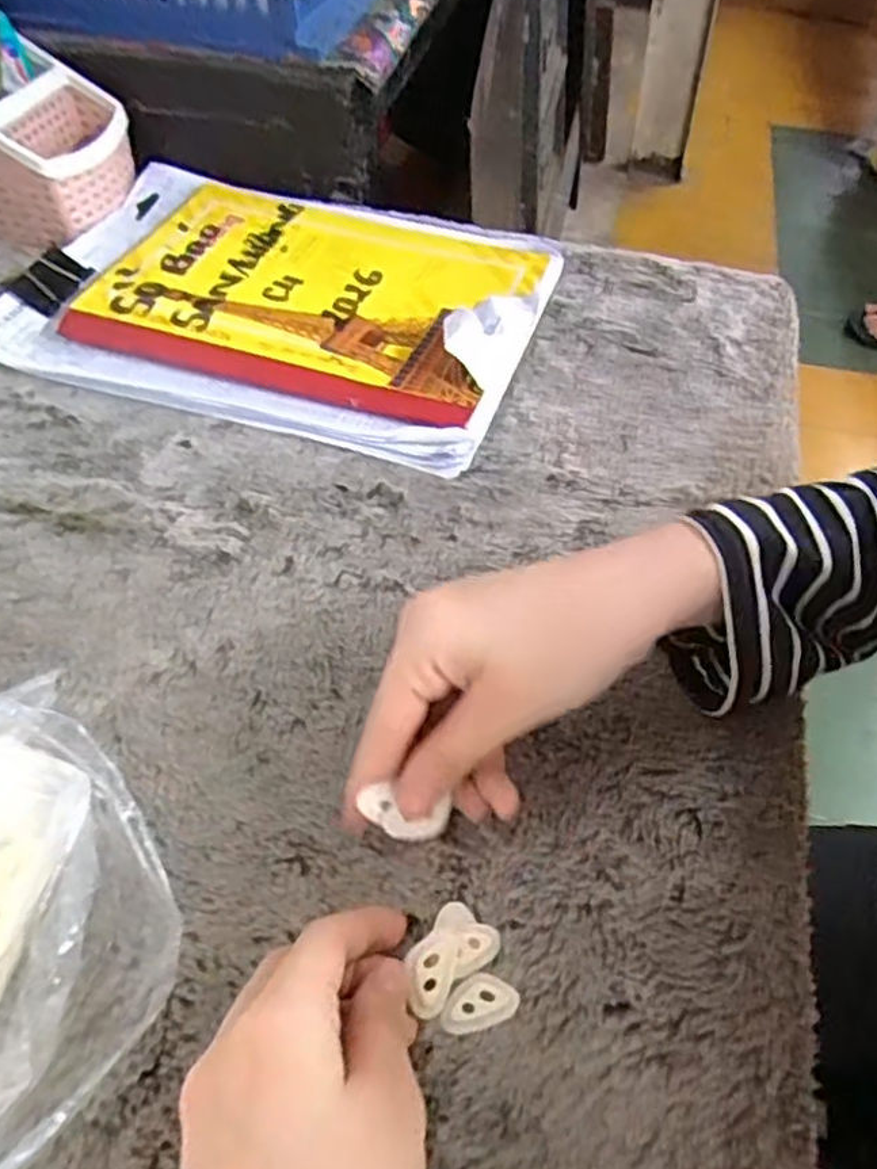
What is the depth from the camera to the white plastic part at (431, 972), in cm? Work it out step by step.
Edge pixels: (429, 933), (429, 1021)
Real size across the view ≈ 3.0 cm
Size in pixels = 1021 - 933 = 88 px
Focal length ≈ 850 px
Distance = focal length · real size / size in pixels = 850 · 3.0 / 88 = 29.0 cm
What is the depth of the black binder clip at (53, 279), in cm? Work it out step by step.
Edge pixels: (2, 290), (94, 270)
Real size across the view ≈ 5.7 cm
Size in pixels = √((94 - 2)² + (290 - 270)²) = 94 px
Distance = focal length · real size / size in pixels = 850 · 5.7 / 94 = 51.5 cm
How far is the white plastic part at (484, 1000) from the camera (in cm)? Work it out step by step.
Edge pixels: (440, 1027), (516, 989)
Real size across the view ≈ 2.8 cm
Size in pixels = √((516 - 440)² + (1027 - 989)²) = 85 px
Distance = focal length · real size / size in pixels = 850 · 2.8 / 85 = 28.0 cm
